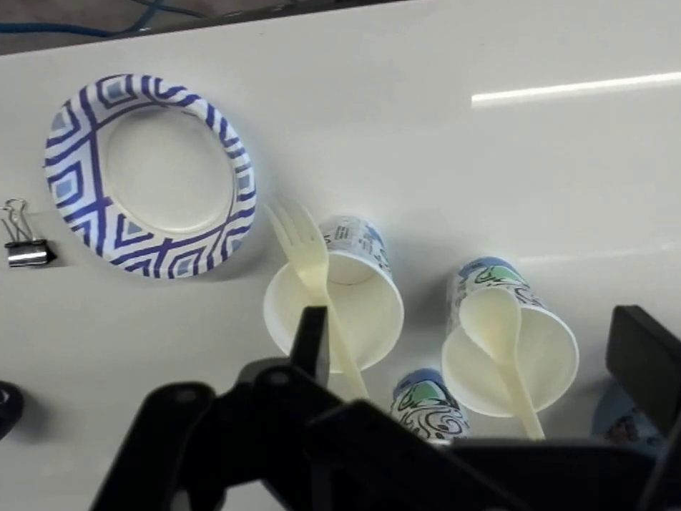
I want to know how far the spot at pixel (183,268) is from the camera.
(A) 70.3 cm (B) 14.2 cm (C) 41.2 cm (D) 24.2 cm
(C) 41.2 cm

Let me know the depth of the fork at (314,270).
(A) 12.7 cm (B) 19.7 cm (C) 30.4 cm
(C) 30.4 cm

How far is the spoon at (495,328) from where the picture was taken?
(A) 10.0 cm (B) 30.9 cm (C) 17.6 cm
(B) 30.9 cm

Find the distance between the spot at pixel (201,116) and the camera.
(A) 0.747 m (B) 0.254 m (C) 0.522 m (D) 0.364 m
(D) 0.364 m

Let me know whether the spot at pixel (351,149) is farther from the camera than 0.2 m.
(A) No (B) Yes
(B) Yes

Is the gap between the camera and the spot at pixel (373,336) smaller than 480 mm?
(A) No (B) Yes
(B) Yes

